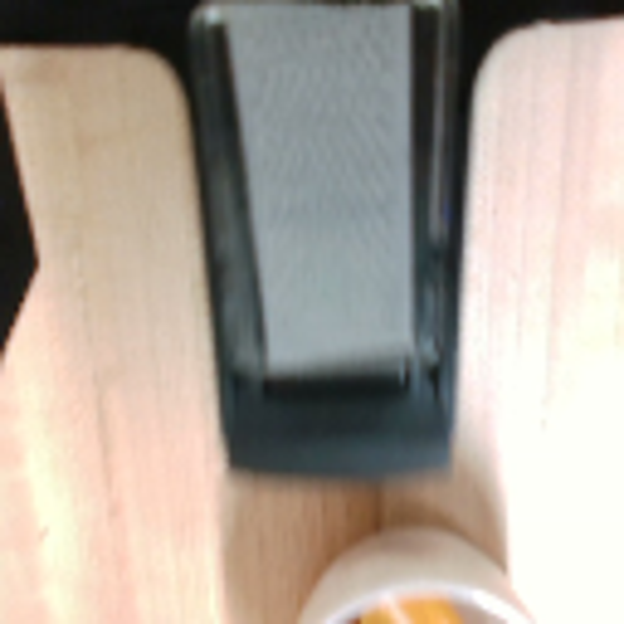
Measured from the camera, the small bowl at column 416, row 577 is 7.4 inches away.
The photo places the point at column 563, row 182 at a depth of 7.7 inches.
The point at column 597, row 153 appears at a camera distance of 7.6 inches.
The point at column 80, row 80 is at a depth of 7.4 inches.
